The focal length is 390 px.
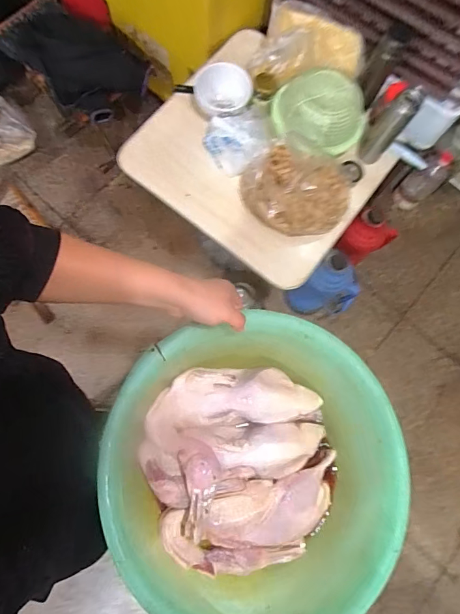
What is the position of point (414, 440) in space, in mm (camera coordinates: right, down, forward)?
(659, 480, 1449)

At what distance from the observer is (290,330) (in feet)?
1.963

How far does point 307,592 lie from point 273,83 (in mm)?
1109

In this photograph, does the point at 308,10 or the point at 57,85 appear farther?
the point at 57,85

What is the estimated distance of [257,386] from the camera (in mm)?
623

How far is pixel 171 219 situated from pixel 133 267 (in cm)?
116.9

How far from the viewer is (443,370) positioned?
1536 millimetres

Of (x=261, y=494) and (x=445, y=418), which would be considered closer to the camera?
(x=261, y=494)

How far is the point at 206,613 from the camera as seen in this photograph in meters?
0.467

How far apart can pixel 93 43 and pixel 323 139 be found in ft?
3.037

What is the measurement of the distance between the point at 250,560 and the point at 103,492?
0.260 m

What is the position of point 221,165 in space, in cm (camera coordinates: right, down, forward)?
(-2.3, -37.5, 104.2)

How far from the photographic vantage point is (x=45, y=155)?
1.593m

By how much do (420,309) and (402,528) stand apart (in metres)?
1.186

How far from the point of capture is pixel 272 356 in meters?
0.664

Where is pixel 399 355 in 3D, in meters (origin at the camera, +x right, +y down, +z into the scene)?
(0.640, 0.184, 1.534)

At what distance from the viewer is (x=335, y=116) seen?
980 mm

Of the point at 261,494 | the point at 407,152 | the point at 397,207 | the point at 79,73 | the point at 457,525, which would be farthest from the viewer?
the point at 397,207

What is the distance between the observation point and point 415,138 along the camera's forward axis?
116.9cm

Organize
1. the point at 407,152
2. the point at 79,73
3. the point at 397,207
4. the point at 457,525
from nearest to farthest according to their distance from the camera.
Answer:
the point at 407,152, the point at 79,73, the point at 457,525, the point at 397,207

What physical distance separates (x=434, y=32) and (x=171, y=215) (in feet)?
3.271

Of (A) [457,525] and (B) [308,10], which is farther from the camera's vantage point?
(A) [457,525]

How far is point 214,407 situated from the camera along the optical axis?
60.9cm
